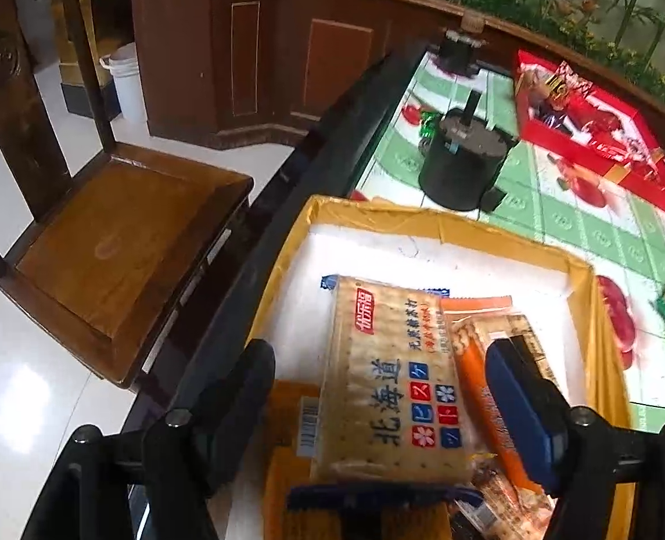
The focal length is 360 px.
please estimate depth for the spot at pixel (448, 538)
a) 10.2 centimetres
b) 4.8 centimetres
a
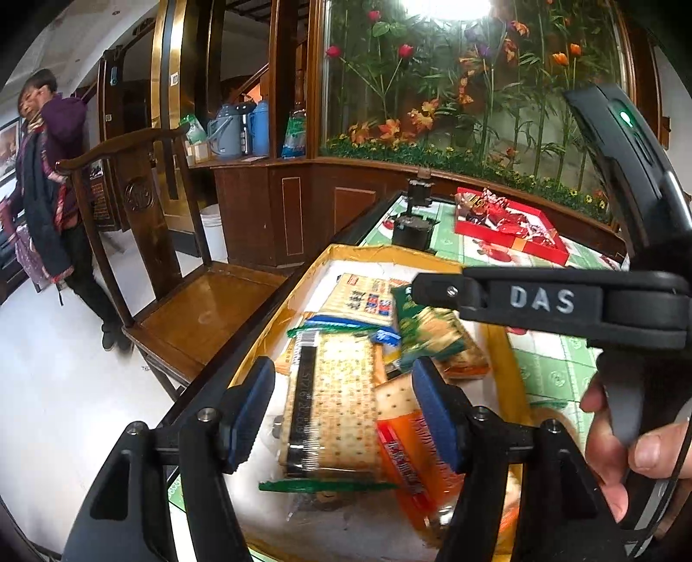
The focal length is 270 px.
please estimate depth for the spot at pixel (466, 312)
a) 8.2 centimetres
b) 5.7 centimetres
a
